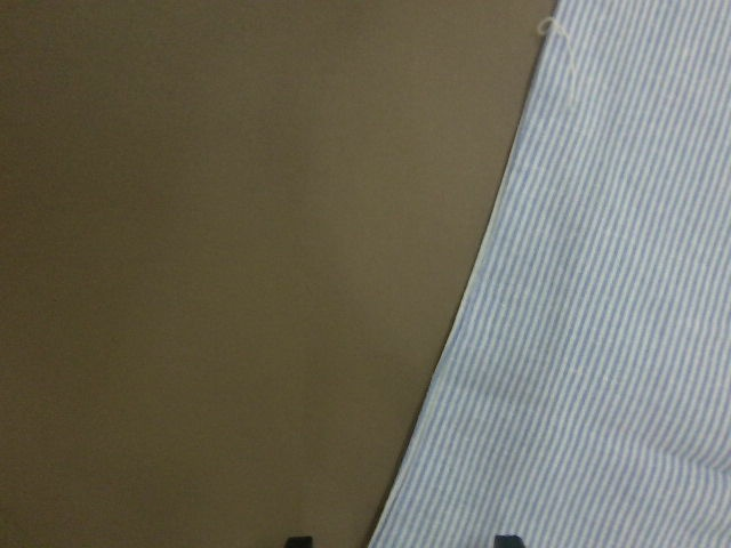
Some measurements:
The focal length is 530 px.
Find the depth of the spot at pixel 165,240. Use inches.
6.5 in.
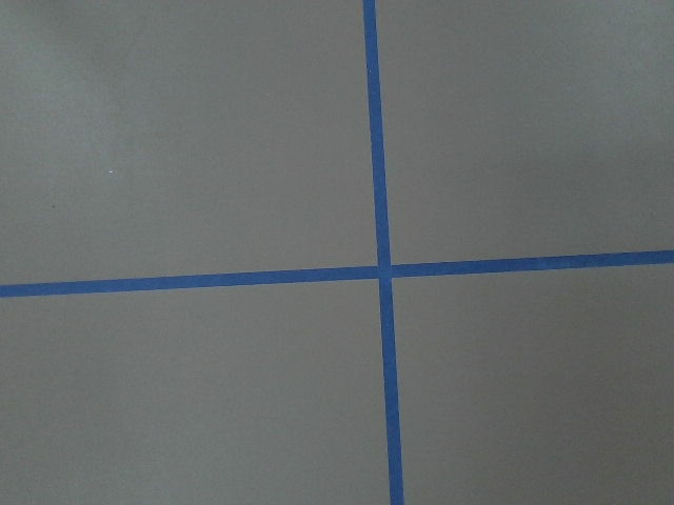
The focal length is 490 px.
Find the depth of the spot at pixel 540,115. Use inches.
15.1 in.
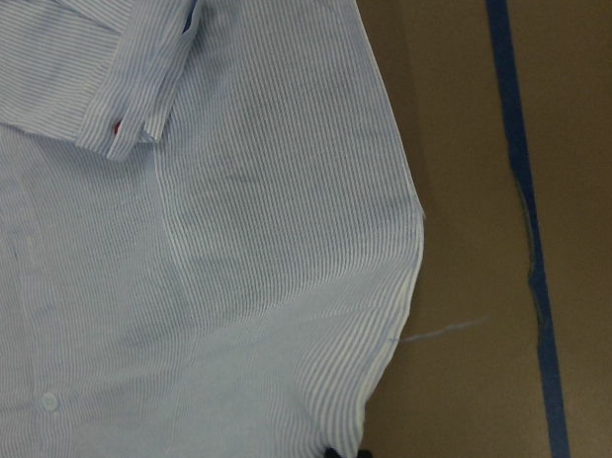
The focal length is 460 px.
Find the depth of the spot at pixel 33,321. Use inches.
12.1 in.
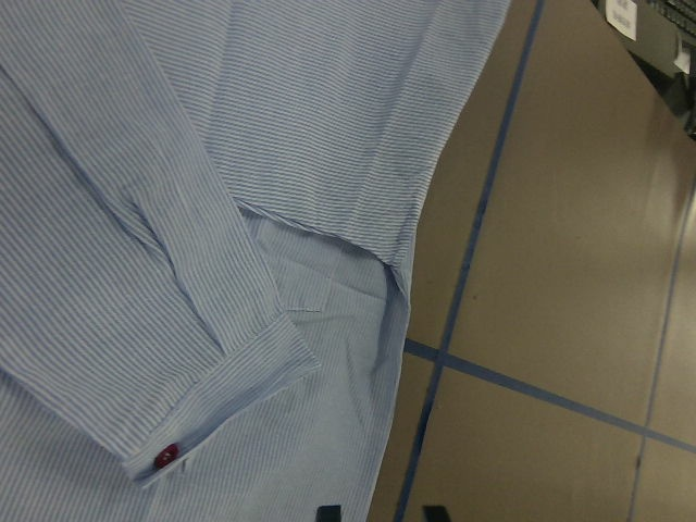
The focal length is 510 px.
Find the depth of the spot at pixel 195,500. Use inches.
10.7 in.
